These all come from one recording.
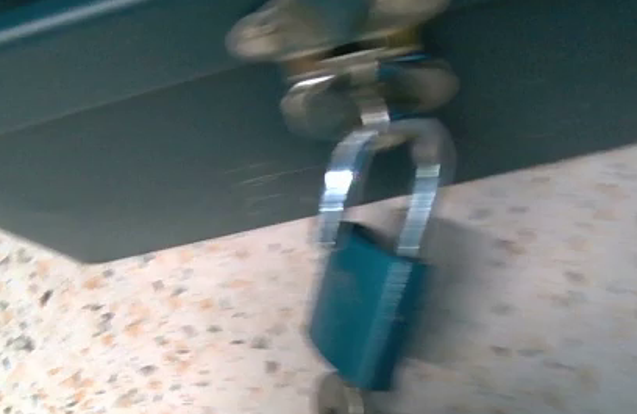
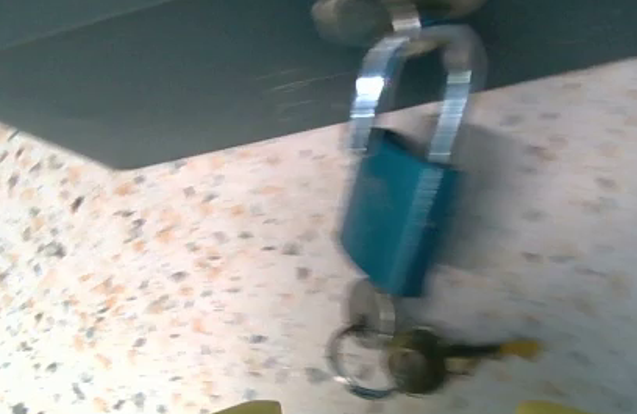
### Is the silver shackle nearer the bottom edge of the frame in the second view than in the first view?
no

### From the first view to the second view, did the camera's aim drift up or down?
down

